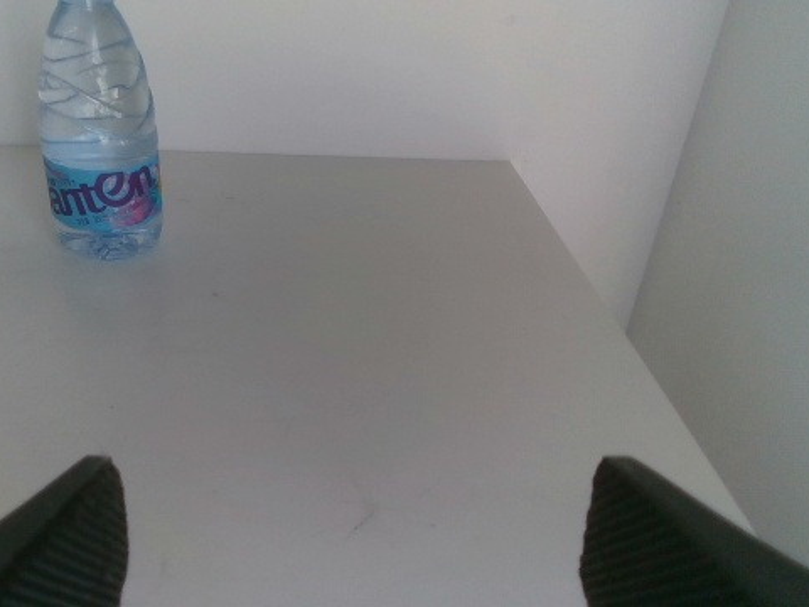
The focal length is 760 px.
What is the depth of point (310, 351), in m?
0.405
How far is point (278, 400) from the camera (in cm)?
36.7
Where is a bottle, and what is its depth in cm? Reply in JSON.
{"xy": [96, 112], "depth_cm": 42.8}
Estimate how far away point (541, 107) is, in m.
0.641
